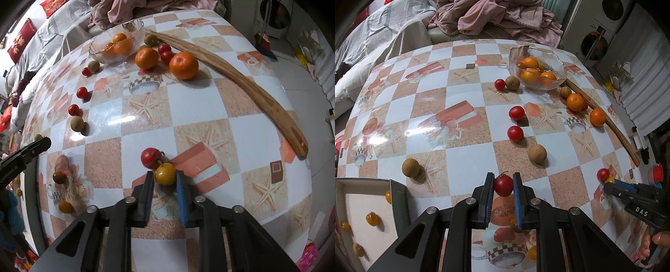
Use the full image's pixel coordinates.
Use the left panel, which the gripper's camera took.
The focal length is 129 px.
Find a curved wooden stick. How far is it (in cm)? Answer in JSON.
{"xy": [251, 83], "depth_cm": 12.9}
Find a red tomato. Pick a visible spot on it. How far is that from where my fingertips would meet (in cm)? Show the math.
Where the fingertips would meet: at (165, 178), depth ≈ 12.9 cm
Red tomato: at (151, 157), depth ≈ 12.1 cm
Forward = object depth − fingertip depth = 12.1 − 12.9 = -0.8 cm
Right of the fingertips ≈ -1.4 cm
Down from the fingertips ≈ -2.2 cm
Straight-line distance = √(forward² + right² + down²) = √((-0.8)² + (-1.4)² + (-2.2)²) = 2.7 cm
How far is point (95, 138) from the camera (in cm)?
16.7
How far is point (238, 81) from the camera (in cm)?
13.7
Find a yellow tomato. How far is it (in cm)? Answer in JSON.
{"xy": [165, 173], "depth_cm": 11.6}
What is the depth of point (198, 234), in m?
0.108
